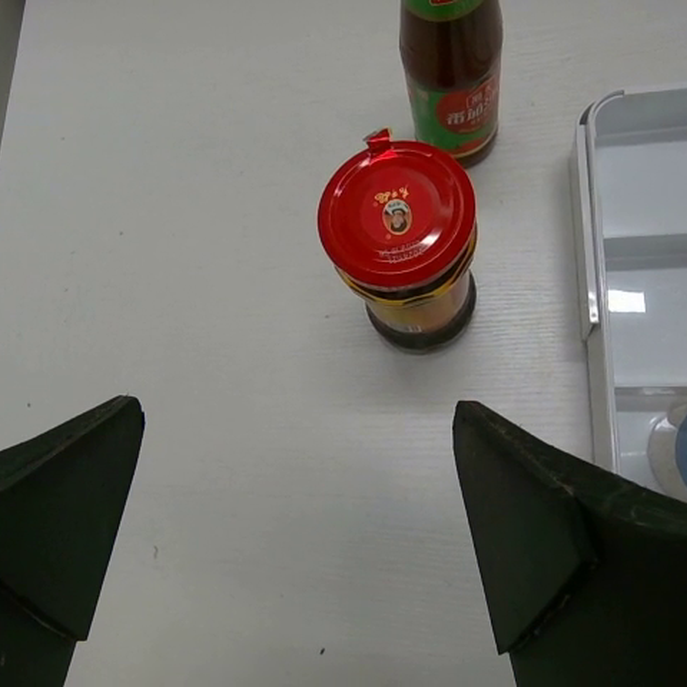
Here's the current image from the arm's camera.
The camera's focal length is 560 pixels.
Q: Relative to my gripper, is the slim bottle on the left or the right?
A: Right
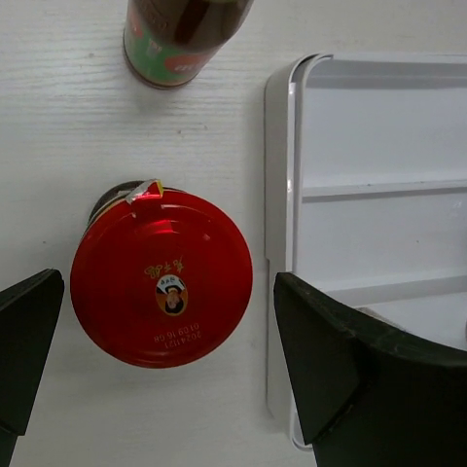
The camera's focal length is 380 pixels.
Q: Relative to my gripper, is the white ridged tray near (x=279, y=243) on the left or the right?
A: Right
